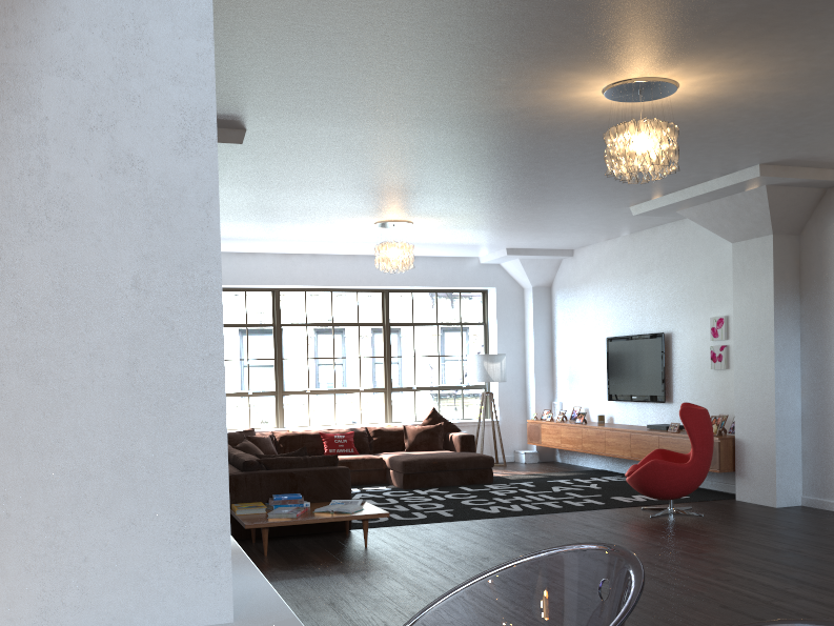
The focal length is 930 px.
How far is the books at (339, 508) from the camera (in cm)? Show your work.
Opposite edges: (314, 510), (362, 507)
Actual size ~ 37.9 cm
Apparent size = sqrt((362 - 314)**2 + (510 - 507)**2) = 48 px
Depth = focal length * actual size / apparent size = 930 * 37.9 / 48 = 734.3 cm
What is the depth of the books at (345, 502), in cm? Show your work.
Opposite edges: (330, 502), (364, 502)
Actual size ~ 28.4 cm
Apparent size = 364 - 330 = 34 px
Depth = focal length * actual size / apparent size = 930 * 28.4 / 34 = 776.8 cm
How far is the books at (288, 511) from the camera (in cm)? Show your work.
Opposite edges: (267, 514), (309, 509)
Actual size ~ 32.3 cm
Apparent size = sqrt((309 - 267)**2 + (514 - 509)**2) = 42 px
Depth = focal length * actual size / apparent size = 930 * 32.3 / 42 = 715.2 cm
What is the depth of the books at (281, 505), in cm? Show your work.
Opposite edges: (268, 504), (310, 505)
Actual size ~ 34.3 cm
Apparent size = sqrt((310 - 268)**2 + (505 - 504)**2) = 42 px
Depth = focal length * actual size / apparent size = 930 * 34.3 / 42 = 759.5 cm
